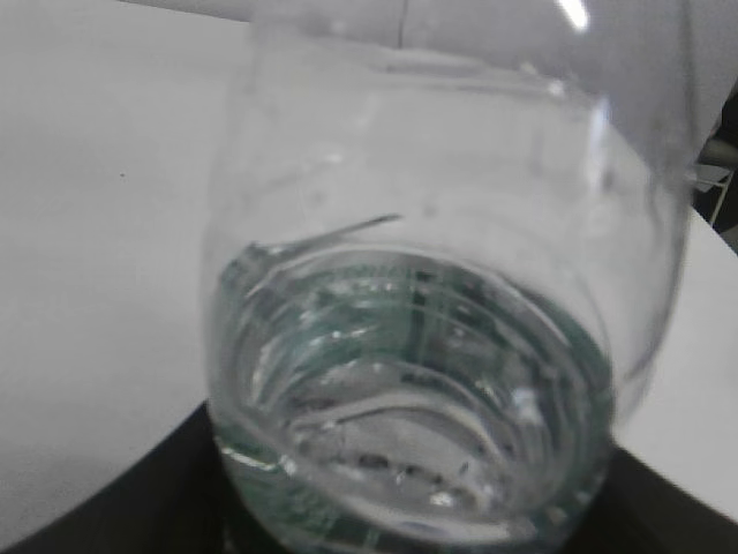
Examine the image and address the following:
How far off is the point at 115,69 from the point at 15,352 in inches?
11.86

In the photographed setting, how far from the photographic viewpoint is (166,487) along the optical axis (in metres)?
0.080

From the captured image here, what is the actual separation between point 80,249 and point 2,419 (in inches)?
3.40

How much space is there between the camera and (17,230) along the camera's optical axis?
23.6 cm

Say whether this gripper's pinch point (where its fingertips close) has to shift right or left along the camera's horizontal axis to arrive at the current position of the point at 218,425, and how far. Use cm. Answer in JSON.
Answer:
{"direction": "left", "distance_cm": 2.9}

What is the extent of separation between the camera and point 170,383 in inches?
7.06

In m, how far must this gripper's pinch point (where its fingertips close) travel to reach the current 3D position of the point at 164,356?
0.099

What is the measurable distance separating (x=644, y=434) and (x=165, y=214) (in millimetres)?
216

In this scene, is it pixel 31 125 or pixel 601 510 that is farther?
pixel 31 125

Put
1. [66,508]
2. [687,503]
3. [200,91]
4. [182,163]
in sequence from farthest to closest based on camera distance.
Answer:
[200,91] > [182,163] > [66,508] > [687,503]

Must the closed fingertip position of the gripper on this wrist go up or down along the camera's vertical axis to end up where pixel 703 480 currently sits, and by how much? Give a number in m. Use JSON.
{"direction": "down", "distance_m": 0.034}

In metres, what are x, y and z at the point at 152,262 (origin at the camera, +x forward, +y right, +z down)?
(0.231, -0.088, 0.002)

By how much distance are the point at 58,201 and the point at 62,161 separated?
0.042m

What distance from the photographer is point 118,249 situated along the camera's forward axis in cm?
23.4

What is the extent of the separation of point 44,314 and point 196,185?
11.4 centimetres

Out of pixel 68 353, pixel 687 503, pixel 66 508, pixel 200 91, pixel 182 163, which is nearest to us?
pixel 687 503

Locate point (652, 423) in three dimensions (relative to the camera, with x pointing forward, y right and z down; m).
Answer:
(0.199, 0.098, 0.057)

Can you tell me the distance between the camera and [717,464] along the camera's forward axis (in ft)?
0.611

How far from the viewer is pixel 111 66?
1.387 feet

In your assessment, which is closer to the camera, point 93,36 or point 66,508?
point 66,508

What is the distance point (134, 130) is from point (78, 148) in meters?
0.038

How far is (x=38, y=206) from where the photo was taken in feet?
0.827

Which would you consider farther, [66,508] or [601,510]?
[66,508]

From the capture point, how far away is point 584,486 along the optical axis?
8.5 centimetres

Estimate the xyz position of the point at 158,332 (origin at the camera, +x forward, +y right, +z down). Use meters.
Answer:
(0.197, -0.073, 0.026)

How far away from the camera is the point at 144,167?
0.299 meters

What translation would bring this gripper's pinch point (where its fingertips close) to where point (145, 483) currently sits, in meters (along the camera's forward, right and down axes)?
(-0.038, -0.035, -0.003)
